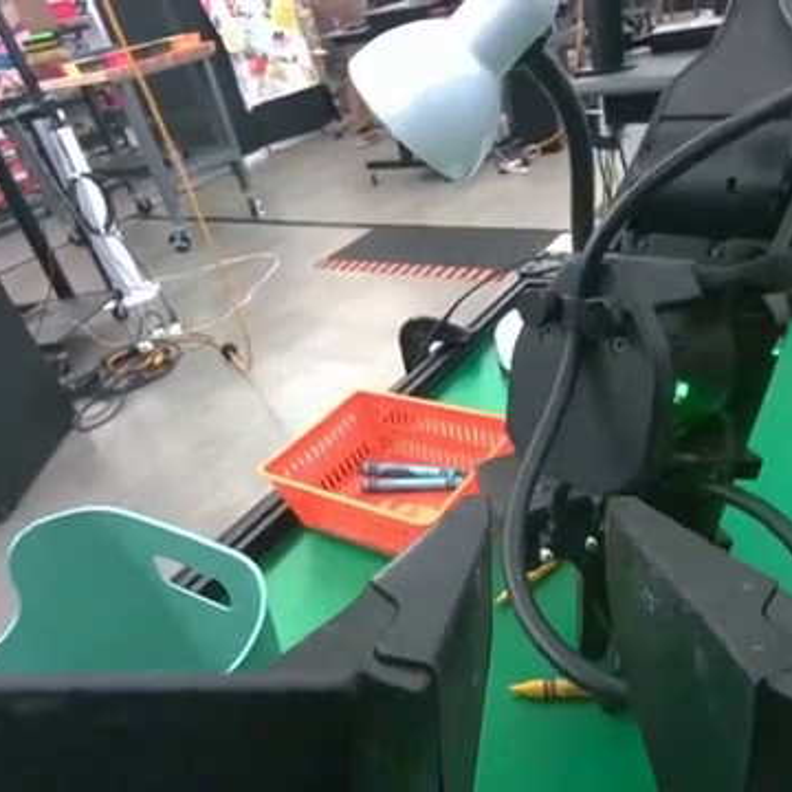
<question>Drag the teal bin at pixel [111, 619] horizontally toward the nearest side edge of the frame. Which of its sides is at the front, right or left?</question>
<answer>Left</answer>
<question>After a horizontal flip of this frame, like a selfie preview, where would the teal bin at pixel [111, 619] appear: right or left?</question>
<answer>Right</answer>
